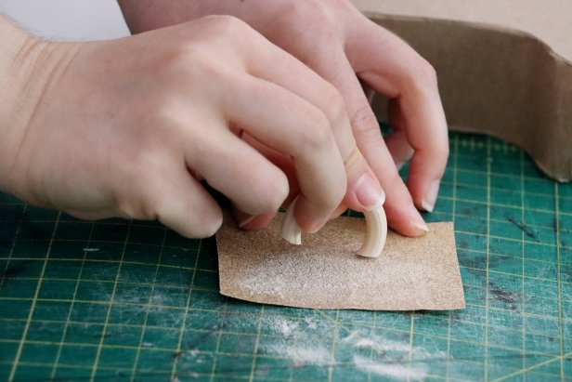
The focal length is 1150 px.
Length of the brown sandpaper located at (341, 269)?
Roughly 8.4 cm.
